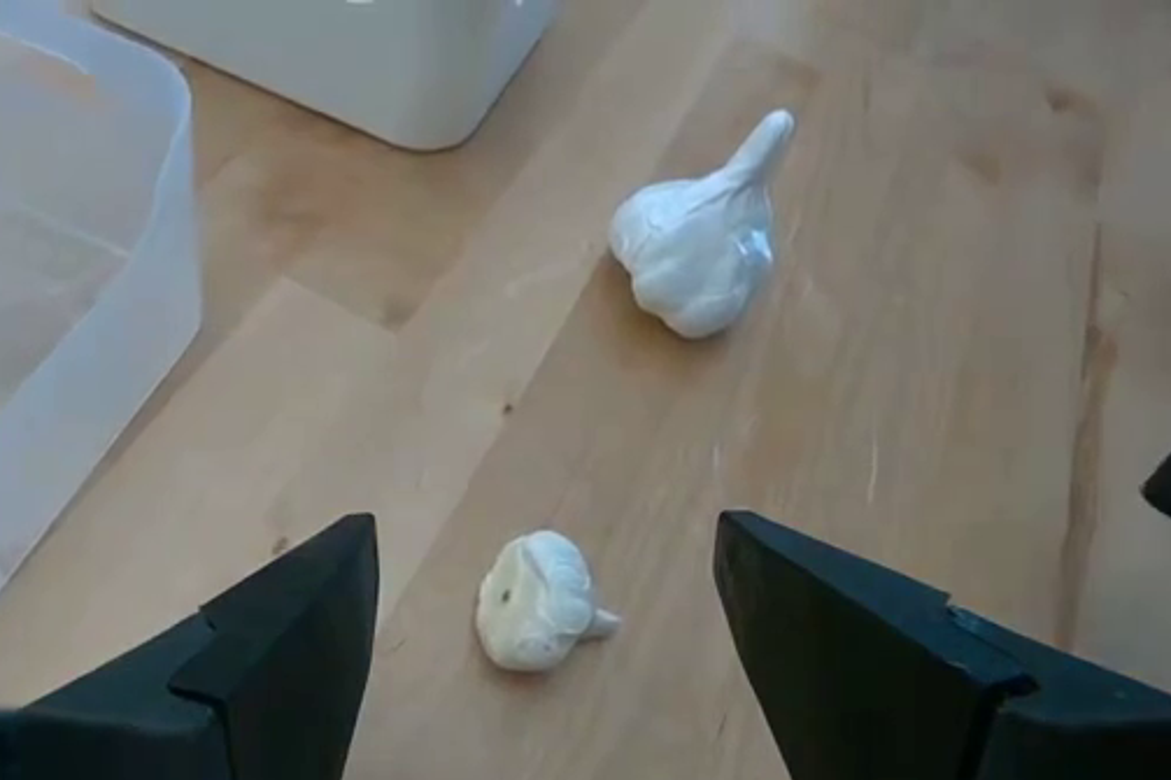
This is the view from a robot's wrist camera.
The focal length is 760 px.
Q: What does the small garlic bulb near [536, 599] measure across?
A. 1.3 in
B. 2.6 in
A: A
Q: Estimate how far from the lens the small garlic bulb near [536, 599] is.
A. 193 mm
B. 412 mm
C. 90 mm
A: A
